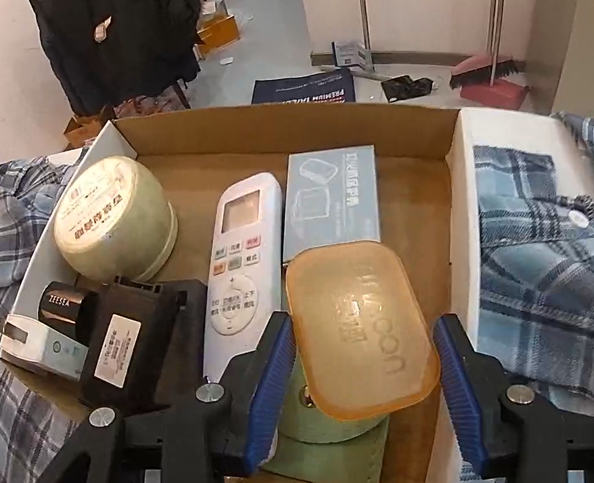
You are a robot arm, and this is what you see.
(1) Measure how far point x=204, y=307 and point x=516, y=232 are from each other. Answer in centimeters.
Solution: 15.8
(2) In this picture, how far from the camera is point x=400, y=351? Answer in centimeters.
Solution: 10.6
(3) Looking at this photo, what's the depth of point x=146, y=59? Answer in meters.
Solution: 1.165
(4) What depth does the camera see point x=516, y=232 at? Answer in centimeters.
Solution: 16.1
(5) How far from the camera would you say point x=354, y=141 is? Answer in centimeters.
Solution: 20.4
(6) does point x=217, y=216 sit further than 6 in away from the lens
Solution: Yes.
